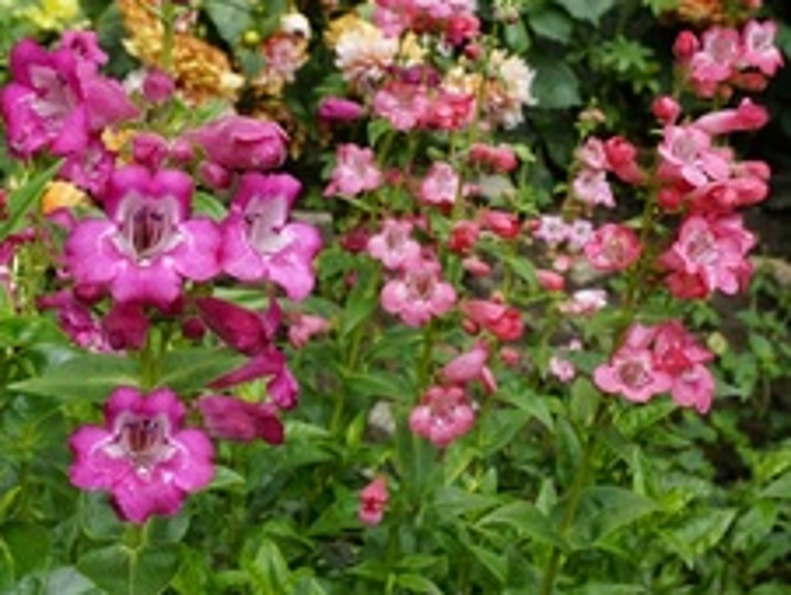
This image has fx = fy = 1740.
Find the real distance, not the image one, between pixel column 257, row 148 and the magenta penstemon flower at column 141, row 239. Looks like 4.6 cm.
how far between pixel column 43, row 99 and pixel column 330, row 474 29.1 cm
Answer this for the image: pixel column 771, row 404 closer to the camera than the magenta penstemon flower at column 141, row 239? (Y/N) N
